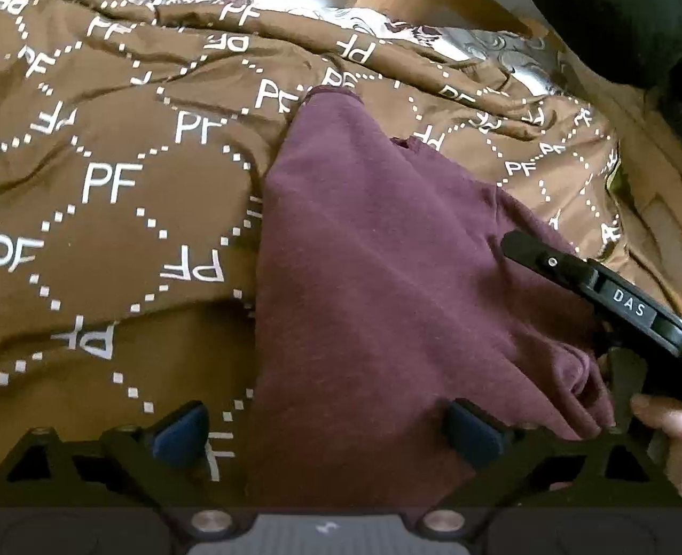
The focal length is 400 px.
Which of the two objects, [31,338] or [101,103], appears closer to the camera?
[31,338]

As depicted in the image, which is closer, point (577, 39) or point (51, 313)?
point (51, 313)

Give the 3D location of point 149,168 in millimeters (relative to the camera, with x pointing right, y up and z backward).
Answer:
(-109, 65, -204)

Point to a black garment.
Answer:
[644,8]

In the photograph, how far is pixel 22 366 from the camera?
0.113 meters

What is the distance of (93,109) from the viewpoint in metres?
0.200

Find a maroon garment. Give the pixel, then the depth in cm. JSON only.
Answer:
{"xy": [378, 270], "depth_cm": 17.7}

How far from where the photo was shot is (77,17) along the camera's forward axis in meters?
0.207

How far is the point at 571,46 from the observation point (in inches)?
14.30

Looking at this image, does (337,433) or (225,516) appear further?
(337,433)

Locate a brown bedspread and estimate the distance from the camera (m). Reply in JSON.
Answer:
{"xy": [84, 206], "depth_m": 0.176}

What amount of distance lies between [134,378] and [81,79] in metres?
0.210

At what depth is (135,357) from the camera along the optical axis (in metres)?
0.153

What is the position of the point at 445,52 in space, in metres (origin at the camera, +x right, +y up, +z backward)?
(0.130, 0.283, -0.428)

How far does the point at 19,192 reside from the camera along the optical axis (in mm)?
156

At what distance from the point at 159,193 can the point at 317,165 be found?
0.297 ft

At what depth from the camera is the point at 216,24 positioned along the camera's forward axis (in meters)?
0.261

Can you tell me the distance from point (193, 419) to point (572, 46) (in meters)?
0.525

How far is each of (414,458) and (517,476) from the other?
0.067 metres

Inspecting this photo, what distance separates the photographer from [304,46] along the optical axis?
0.291 m
